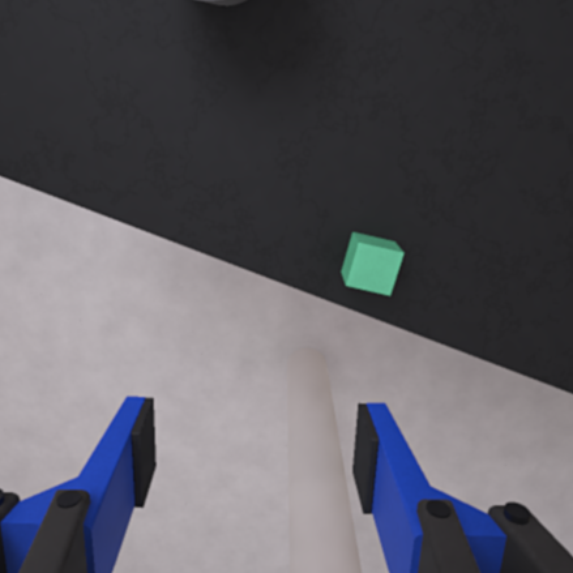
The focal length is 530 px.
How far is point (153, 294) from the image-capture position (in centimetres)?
114.0

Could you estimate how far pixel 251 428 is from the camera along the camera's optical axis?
1.25 meters

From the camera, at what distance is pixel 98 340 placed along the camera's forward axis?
1175mm

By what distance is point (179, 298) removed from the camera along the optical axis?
3.752 feet

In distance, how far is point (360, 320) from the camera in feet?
3.81

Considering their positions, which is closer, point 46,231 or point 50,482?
point 46,231

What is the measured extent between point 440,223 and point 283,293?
731 millimetres

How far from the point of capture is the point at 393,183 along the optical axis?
413mm

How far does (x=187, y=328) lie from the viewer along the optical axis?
3.828 ft

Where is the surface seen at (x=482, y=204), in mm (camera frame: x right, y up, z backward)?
(153, 64, -419)

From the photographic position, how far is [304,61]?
384mm

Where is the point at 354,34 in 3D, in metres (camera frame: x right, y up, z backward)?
(0.049, 0.182, -0.379)

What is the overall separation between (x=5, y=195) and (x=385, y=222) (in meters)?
0.94

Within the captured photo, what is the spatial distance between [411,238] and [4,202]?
3.145 ft

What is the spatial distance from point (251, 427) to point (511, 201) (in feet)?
3.14

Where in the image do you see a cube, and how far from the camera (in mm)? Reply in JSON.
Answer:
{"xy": [371, 264], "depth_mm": 398}
